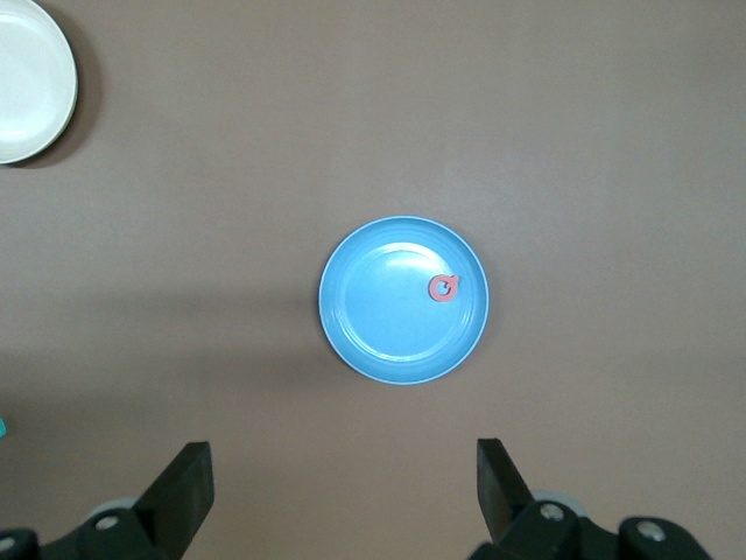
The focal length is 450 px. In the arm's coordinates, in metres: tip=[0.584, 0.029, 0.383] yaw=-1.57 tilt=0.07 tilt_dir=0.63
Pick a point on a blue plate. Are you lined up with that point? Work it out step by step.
Blue plate: at (402, 292)
Going straight down, the gripper lands at: (375, 311)
Error right in the picture ~ 0.032 m
Error up in the picture ~ 0.023 m
Picture right, in the arm's axes = (cos(yaw), sin(yaw)) = (cos(-1.57), sin(-1.57)) = (0.001, -1.000)
Picture up, in the arm's axes = (-sin(yaw), cos(yaw)) = (1.000, 0.001)
Move = error right * picture right + error up * picture up = 0.032 * (0.001, -1.000) + 0.023 * (1.000, 0.001) = (0.023, -0.032) m
Goal = tip + move = (0.584, 0.029) + (0.023, -0.032) = (0.607, -0.003) m
Length of the move = sqrt(0.023**2 + (-0.032)**2) = 0.039 m
Lined up (within 0.02 m)? 0.039 >= 0.02, so no
